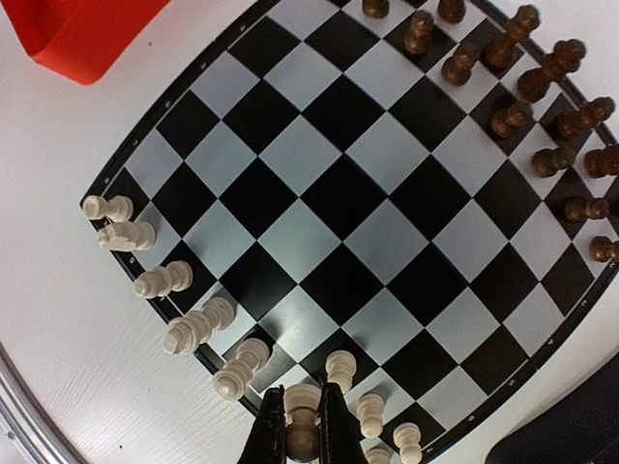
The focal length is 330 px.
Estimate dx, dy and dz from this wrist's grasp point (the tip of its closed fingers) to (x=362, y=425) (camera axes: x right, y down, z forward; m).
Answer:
(0.030, 0.043, 0.050)

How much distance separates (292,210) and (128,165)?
109 mm

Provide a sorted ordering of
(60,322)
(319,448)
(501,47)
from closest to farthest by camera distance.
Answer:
(319,448), (501,47), (60,322)

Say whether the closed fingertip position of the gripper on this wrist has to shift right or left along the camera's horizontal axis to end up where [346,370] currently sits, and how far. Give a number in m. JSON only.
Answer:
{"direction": "right", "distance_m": 0.023}

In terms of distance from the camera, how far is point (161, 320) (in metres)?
0.200

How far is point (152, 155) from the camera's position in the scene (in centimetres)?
18.3

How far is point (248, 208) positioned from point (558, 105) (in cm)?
19.1

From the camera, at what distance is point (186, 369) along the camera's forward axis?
0.198m

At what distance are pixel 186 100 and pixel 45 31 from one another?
21.3cm

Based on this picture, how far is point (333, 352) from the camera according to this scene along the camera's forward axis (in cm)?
16.7

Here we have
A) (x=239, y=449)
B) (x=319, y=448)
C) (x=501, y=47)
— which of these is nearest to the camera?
(x=319, y=448)

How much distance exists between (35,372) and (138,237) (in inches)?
8.75

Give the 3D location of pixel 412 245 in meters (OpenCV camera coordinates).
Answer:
(0.055, 0.006, 0.161)

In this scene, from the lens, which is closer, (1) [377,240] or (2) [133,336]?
(1) [377,240]

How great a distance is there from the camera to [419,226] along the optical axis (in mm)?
160

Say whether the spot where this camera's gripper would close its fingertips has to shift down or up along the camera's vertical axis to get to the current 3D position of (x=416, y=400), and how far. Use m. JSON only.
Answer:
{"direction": "down", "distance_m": 0.042}

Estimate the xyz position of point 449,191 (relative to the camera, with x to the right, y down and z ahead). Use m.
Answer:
(0.075, -0.020, 0.157)

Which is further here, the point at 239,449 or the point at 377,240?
the point at 239,449

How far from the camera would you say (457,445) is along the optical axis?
0.564 feet

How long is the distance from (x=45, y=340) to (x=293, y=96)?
283 millimetres

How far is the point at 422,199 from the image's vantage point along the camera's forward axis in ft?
0.524

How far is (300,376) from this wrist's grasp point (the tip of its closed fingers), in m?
0.083

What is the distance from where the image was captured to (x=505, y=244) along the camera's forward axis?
6.04 inches

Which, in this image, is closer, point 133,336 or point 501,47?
point 501,47

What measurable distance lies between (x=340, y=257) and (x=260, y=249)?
0.137ft

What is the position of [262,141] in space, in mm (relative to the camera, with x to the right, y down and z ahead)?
(-21, -48, 172)

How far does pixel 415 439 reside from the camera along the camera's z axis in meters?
0.153
